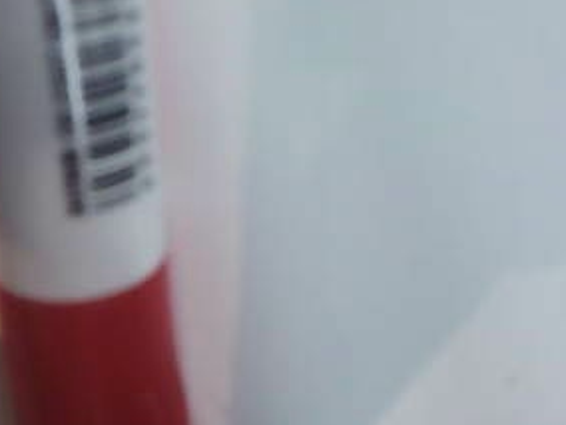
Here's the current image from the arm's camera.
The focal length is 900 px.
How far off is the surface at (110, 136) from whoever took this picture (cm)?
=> In this image, the depth of the surface at (110, 136) is roughly 7.1 centimetres.
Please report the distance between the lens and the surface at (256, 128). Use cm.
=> From the lens, the surface at (256, 128) is about 8.2 centimetres away.
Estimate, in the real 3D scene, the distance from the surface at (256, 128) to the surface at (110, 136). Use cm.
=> The surface at (256, 128) and the surface at (110, 136) sit about 1.6 centimetres from each other.
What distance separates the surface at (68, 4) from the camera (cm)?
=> The surface at (68, 4) sits 6.5 centimetres from the camera.
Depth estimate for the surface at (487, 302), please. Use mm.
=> The distance between the lens and the surface at (487, 302) is 91 millimetres.
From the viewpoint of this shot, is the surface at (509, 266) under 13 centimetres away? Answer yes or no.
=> Yes.
